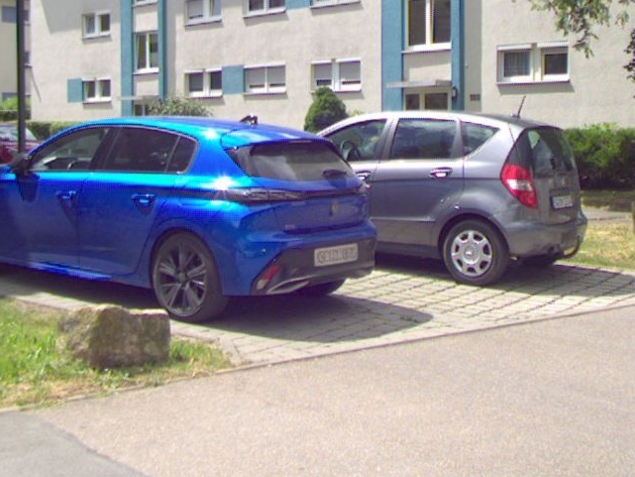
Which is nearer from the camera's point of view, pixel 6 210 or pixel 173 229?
pixel 173 229

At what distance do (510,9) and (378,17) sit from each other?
15.2ft

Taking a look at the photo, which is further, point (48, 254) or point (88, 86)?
point (88, 86)

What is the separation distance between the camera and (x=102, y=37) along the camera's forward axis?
3968 cm

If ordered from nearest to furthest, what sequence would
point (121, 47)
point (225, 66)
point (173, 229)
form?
point (173, 229) → point (225, 66) → point (121, 47)

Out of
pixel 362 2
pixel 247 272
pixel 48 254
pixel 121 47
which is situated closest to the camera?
pixel 247 272

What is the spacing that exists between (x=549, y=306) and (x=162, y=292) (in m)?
3.17

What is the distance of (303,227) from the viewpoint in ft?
23.6

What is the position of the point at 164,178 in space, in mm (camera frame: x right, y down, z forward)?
(-1137, -434, 7249)

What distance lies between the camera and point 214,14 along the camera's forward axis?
114 feet

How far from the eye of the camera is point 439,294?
28.6 ft

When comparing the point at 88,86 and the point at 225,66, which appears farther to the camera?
the point at 88,86

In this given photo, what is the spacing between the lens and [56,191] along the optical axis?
791 cm

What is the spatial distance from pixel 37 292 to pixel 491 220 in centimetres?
415

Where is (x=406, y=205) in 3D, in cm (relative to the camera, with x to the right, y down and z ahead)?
(86, -32, 970)

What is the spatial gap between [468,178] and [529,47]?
1785 cm

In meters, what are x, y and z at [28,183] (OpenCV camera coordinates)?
(-2.44, -0.44, 8.15)

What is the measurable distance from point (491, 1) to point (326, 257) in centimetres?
2121

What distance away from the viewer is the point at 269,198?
22.7ft

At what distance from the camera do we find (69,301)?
295 inches

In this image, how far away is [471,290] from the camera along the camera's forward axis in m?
8.92

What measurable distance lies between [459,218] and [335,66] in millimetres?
21878

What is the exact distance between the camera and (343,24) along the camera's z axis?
30.4m
